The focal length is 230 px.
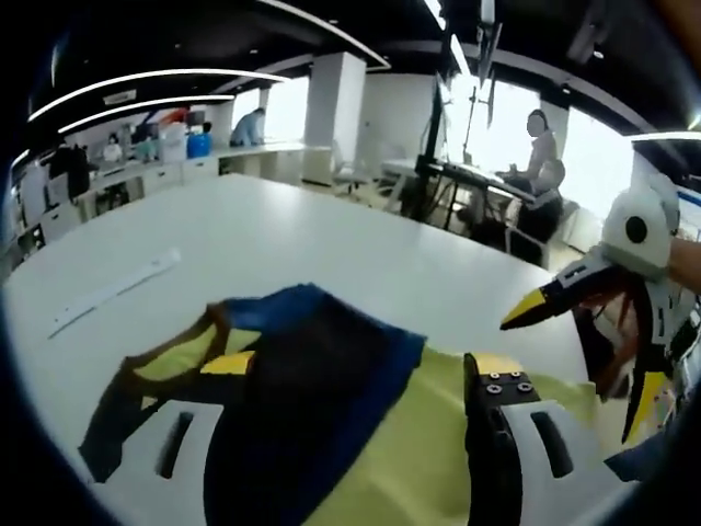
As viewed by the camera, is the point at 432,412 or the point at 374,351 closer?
the point at 432,412

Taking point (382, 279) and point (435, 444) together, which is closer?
point (435, 444)

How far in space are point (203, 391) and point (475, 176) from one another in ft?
2.034

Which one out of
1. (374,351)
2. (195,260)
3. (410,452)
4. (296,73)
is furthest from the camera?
(296,73)

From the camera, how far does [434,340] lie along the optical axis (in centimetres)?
21.8

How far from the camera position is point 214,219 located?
415mm

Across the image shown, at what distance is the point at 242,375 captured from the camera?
8.5 cm

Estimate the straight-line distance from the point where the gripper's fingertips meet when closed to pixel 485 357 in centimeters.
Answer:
7.1

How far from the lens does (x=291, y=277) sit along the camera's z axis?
28.3cm

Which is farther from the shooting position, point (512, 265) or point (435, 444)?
point (512, 265)

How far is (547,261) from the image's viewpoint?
1.211 meters

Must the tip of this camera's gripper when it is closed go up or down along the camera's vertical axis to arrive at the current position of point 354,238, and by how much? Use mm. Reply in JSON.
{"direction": "up", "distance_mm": 85}

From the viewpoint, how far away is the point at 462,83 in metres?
2.869

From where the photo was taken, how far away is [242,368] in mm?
90

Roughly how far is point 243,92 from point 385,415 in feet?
22.760

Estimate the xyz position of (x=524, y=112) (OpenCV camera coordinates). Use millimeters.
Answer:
(2650, -2348, 2470)

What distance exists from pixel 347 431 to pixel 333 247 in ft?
0.919

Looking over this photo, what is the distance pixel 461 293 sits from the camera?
29.6cm

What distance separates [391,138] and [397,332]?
4.313 m

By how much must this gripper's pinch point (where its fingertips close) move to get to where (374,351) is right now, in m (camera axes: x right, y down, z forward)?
(0.015, 0.030, 0.064)

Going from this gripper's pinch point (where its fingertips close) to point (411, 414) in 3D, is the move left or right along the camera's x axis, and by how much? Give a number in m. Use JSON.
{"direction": "right", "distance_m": 0.042}

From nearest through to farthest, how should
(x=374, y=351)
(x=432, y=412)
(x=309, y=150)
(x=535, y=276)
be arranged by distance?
1. (x=432, y=412)
2. (x=374, y=351)
3. (x=535, y=276)
4. (x=309, y=150)

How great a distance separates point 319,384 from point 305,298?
104mm

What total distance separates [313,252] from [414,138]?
406.2cm

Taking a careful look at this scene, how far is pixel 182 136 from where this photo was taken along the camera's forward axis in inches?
55.61

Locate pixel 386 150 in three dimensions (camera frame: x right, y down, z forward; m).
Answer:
(0.283, -1.155, 2.306)

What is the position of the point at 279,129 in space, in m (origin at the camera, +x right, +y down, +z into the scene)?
(-1.780, -2.850, 4.389)
